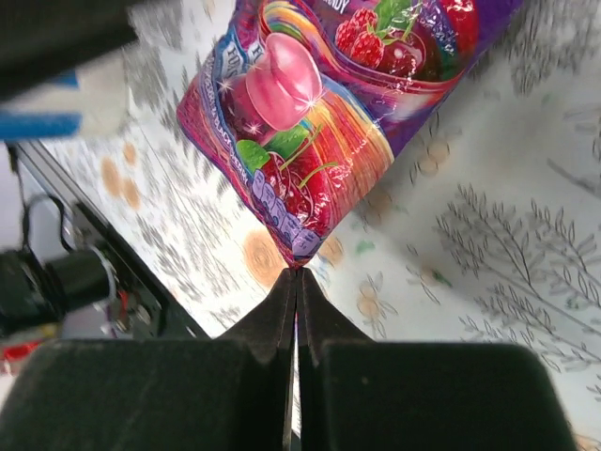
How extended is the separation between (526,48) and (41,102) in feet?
0.973

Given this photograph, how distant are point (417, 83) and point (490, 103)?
4.4 cm

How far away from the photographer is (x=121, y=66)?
29.4 centimetres

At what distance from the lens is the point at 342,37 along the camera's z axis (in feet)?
0.406

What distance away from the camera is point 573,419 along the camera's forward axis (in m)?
0.148

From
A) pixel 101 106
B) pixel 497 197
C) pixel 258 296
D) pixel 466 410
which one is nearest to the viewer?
pixel 466 410

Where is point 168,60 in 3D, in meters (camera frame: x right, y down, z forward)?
(-0.093, -0.119, 0.257)

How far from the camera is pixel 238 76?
0.505 ft

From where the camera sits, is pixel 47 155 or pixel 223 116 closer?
pixel 223 116

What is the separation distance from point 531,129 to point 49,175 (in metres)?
0.549

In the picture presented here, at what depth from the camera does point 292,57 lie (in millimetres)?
137

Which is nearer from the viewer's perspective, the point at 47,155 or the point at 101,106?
the point at 101,106

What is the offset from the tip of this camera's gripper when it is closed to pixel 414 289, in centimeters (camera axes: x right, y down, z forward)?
(5.7, 1.0, 3.1)

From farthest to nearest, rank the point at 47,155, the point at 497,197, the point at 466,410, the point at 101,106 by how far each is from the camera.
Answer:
the point at 47,155 → the point at 101,106 → the point at 497,197 → the point at 466,410

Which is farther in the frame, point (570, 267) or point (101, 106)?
point (101, 106)

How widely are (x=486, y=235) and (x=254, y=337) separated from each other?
0.115m

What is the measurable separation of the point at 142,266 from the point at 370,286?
268 mm

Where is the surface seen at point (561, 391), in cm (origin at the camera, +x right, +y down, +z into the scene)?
(10.6, 6.6, 14.8)

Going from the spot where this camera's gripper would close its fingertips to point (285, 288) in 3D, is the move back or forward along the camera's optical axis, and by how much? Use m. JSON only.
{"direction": "back", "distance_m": 0.033}

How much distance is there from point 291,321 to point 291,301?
15 millimetres

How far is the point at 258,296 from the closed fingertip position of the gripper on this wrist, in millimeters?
118

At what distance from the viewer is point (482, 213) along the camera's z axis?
5.93 inches

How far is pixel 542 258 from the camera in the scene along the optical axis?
141 mm

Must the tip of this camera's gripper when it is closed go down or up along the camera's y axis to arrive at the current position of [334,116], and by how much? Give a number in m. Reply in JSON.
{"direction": "up", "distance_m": 0.058}

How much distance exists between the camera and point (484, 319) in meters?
0.161

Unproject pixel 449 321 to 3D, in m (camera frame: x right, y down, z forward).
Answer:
(0.070, 0.043, 0.172)

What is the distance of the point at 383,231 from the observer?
0.598 ft
